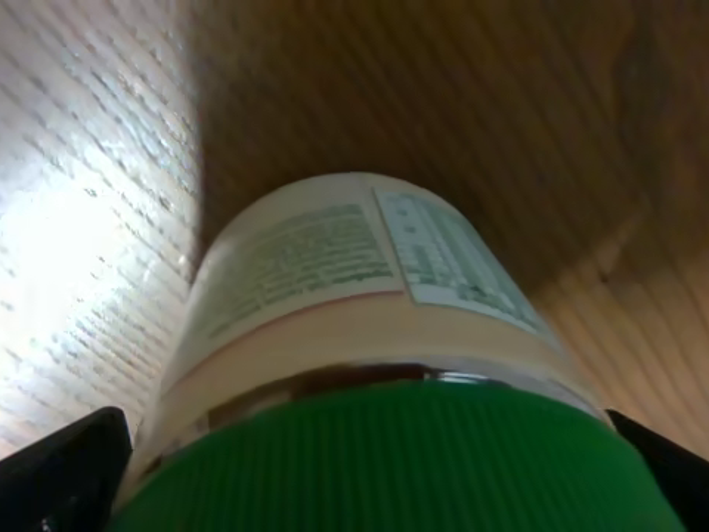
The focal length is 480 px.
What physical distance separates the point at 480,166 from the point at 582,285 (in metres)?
0.04

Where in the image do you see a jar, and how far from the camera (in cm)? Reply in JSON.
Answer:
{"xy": [350, 281], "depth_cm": 6.8}

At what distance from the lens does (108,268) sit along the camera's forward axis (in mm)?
103

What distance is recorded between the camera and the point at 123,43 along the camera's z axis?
0.08 meters

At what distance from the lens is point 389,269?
0.231ft

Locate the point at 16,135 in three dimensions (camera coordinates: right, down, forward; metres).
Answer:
(-0.063, -0.024, 0.088)

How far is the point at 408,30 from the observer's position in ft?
0.28

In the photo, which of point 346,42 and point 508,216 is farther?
point 508,216

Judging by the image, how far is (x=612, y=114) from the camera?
0.316 ft

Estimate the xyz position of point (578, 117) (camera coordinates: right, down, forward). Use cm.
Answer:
(4.5, -3.0, 9.6)

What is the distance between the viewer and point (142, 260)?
10.3 centimetres

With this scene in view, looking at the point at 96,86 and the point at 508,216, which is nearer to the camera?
the point at 96,86

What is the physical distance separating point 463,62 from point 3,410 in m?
0.14

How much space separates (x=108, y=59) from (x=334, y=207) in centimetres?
4.7

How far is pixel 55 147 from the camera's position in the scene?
9.0 centimetres

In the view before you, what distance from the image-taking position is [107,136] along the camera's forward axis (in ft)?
0.29

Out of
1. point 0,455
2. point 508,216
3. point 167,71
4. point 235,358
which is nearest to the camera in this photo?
point 235,358

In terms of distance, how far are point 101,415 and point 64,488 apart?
0.02 metres
